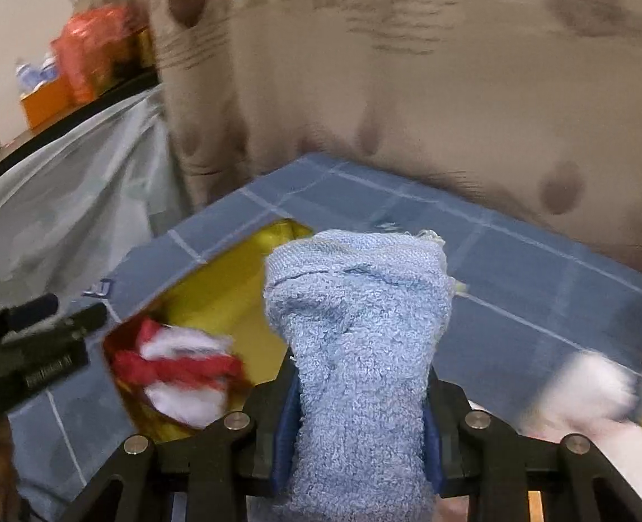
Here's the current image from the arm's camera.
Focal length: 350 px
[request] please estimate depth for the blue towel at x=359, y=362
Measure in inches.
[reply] 3.8 inches
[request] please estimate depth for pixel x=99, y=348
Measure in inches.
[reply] 12.5 inches
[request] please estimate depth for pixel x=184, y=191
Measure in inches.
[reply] 31.9 inches
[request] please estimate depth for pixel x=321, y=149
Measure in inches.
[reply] 23.4 inches
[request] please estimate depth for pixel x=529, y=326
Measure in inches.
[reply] 10.9 inches
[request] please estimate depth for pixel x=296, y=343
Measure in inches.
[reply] 4.2 inches
